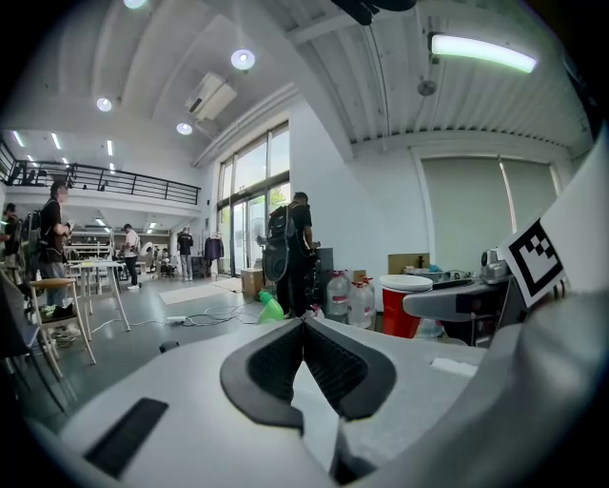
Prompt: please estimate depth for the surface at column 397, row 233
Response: 190 centimetres

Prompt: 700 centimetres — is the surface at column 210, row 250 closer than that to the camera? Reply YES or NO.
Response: YES

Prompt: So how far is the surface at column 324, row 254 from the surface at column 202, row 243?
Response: 476 centimetres

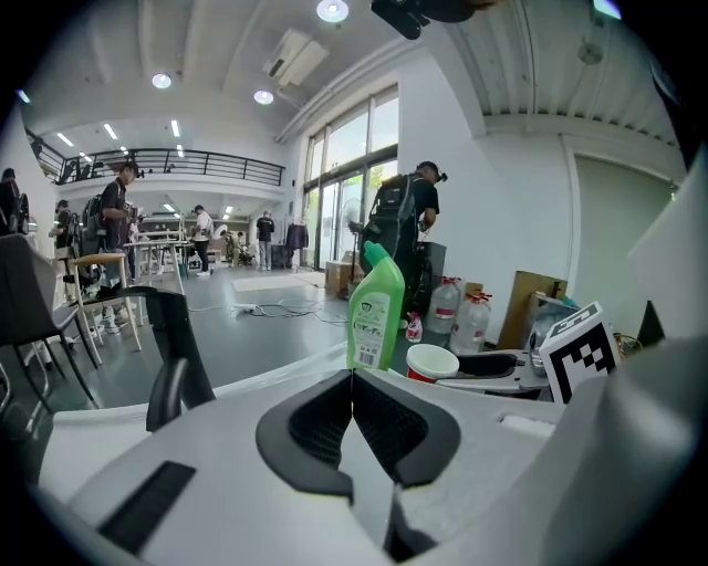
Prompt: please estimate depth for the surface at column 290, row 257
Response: 478 centimetres

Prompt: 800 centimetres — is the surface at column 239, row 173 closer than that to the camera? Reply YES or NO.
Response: YES

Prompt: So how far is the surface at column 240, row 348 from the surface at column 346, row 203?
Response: 300 centimetres

